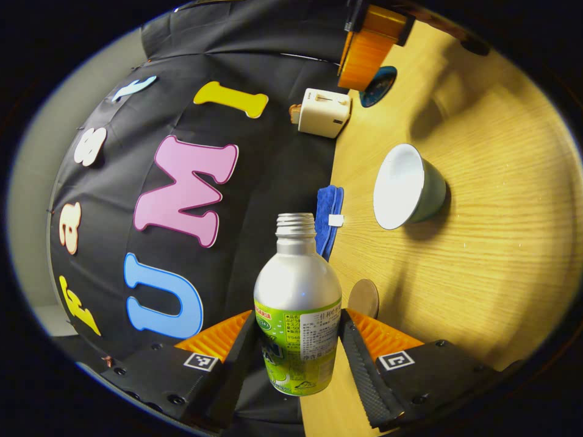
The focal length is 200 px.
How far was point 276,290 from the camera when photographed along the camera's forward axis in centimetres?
9.9

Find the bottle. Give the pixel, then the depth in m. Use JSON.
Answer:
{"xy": [298, 316], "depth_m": 0.092}

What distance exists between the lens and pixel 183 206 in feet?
1.38

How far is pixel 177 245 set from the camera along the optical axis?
41.2 centimetres

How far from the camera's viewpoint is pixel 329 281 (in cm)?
10.5

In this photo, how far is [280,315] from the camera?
9.4 cm

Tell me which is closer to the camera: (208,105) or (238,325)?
(238,325)

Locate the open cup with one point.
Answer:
(408, 185)

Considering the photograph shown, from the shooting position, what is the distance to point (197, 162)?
44.1cm

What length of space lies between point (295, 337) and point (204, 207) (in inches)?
16.26

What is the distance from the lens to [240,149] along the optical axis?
18.61 inches

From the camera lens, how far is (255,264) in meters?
0.45

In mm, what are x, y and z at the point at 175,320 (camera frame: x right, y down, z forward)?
(-308, 301, 381)

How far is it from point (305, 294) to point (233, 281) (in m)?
0.39

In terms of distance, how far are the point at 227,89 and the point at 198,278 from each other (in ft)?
2.14

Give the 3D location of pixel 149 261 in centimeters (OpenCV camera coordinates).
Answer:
(-36.4, 12.0, 39.2)

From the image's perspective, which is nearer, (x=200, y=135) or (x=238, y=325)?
(x=238, y=325)

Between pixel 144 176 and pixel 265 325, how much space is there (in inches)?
21.10
